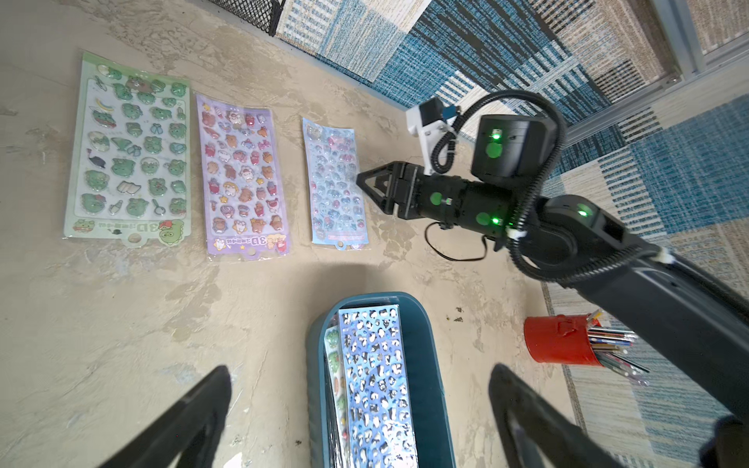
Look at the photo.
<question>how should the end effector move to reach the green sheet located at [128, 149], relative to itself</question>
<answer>left by 24.3 centimeters, up by 3.2 centimeters, forward by 21.5 centimeters</answer>
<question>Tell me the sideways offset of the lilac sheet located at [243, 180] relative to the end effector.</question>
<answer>left by 14.9 centimeters</answer>
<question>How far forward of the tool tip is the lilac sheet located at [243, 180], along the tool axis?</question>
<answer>25.7 centimeters</answer>
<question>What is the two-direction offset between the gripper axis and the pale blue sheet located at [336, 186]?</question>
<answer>left by 3.9 centimeters, down by 4.2 centimeters</answer>
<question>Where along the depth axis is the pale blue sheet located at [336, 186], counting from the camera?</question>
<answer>40.4 centimeters</answer>
